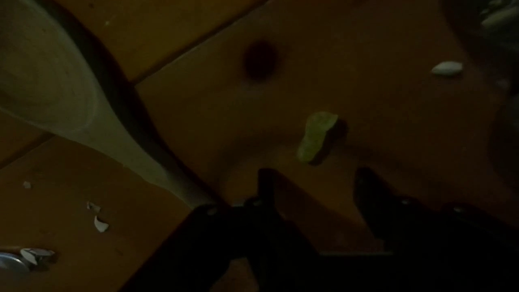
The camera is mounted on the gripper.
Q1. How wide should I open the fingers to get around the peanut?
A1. 0.012 m

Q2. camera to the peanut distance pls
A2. Somewhere near 0.155 m.

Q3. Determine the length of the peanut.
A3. 0.030 m end to end.

